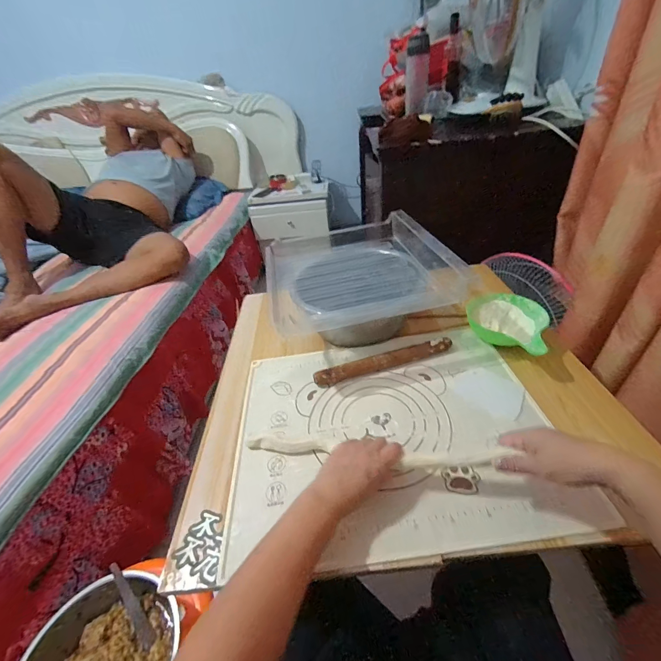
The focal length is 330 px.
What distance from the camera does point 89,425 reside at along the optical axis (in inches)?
29.27

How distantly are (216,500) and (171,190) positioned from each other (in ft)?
5.268

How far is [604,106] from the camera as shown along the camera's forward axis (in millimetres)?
738

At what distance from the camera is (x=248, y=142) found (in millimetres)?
1986

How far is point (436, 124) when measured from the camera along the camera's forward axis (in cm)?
119.0

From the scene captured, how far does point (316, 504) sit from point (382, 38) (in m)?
2.215

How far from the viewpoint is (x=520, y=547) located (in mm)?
394

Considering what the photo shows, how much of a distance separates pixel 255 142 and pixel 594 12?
1.673 m

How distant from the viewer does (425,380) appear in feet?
2.023

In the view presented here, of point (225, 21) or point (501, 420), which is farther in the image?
point (225, 21)

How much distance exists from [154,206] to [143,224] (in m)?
0.098

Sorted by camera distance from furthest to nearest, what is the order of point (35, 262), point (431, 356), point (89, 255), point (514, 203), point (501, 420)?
point (89, 255) > point (35, 262) > point (514, 203) > point (431, 356) > point (501, 420)

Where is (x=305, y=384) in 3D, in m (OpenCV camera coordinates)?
(-0.050, 0.106, 0.645)

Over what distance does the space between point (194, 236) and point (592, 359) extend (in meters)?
1.485

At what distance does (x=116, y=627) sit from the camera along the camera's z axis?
52.4 cm

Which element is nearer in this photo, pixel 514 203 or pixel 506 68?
pixel 514 203

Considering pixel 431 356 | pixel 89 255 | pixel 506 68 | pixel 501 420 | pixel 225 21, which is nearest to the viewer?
pixel 501 420

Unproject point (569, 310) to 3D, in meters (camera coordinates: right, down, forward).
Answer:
(0.582, -0.049, 0.796)

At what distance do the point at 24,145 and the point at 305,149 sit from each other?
1.585 meters

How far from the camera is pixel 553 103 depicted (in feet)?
3.407

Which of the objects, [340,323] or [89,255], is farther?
[89,255]

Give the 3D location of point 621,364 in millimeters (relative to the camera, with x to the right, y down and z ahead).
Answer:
(623, 74, 701)

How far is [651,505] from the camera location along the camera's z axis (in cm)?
30.4
